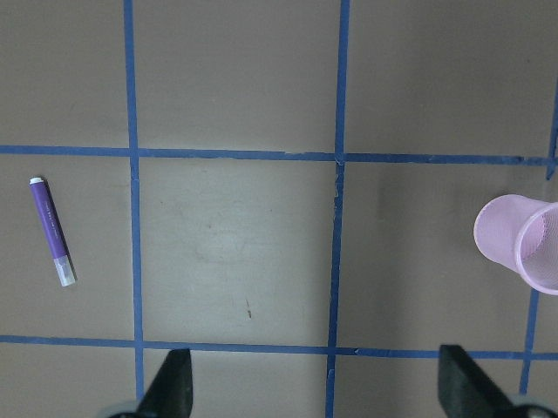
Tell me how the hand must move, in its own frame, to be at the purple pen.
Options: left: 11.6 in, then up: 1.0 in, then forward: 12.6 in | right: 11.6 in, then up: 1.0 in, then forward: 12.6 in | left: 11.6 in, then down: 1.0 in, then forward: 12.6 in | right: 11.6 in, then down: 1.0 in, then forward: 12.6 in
left: 11.6 in, then up: 1.0 in, then forward: 12.6 in
